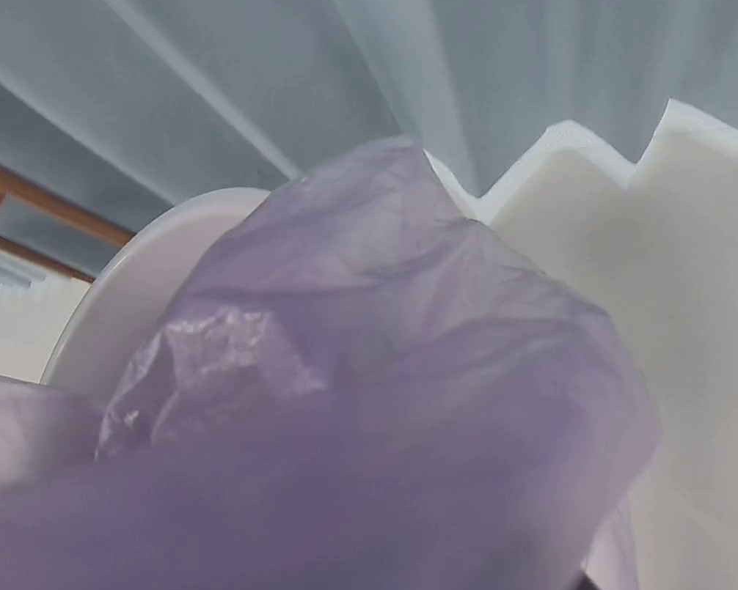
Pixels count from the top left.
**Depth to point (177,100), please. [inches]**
15.7

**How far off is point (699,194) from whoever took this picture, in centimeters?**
36.8

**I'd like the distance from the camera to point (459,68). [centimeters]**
27.8

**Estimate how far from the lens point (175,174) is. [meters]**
0.455

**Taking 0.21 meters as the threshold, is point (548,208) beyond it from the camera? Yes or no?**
yes

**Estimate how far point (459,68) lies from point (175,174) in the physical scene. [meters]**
0.376

